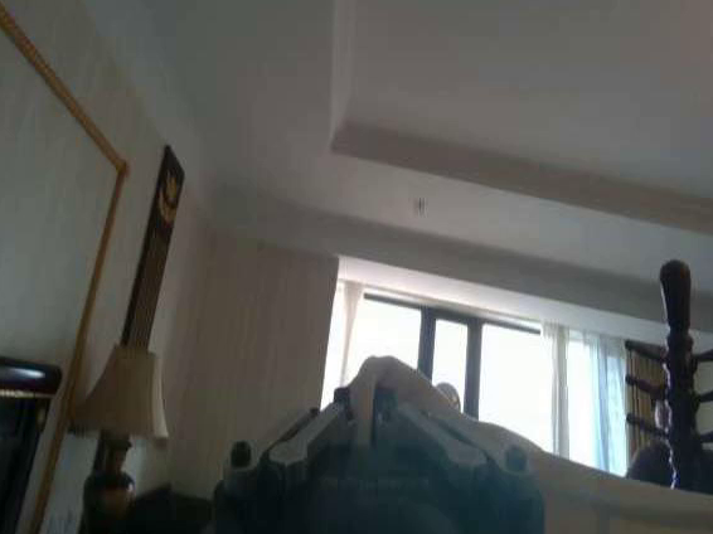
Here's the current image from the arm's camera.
Which sits closer to the camera, the point at column 231, row 181 or the pale striped wall located at column 23, row 271, in this frame?
The pale striped wall located at column 23, row 271, by the look of it.
For the log: distance between the point at column 479, row 173 and the pale striped wall located at column 23, row 271?
Around 2.50m, point to point.
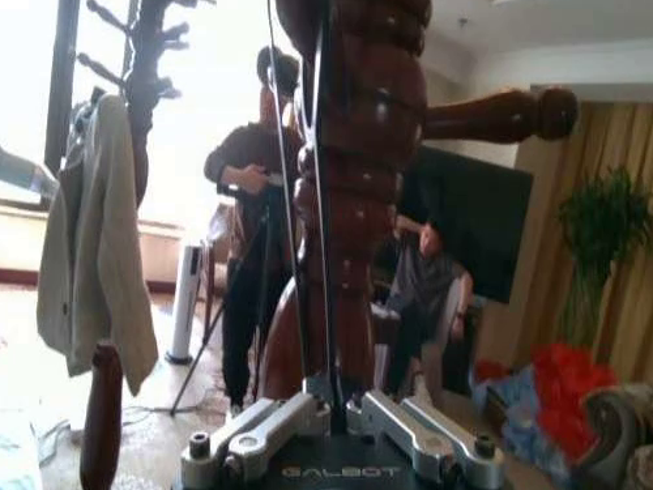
For the log: distance between the point at column 357, row 177 and the point at column 354, row 67?
Around 0.05m, point to point.
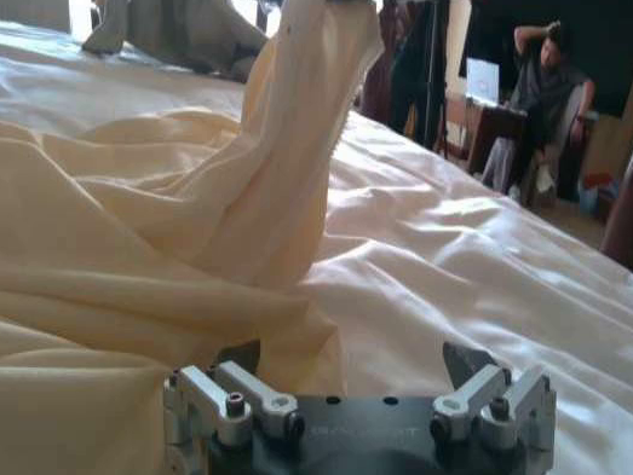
For the log: distance between the cream folds located at column 98, row 291 and the point at column 49, row 339?
Around 0.02m, point to point.
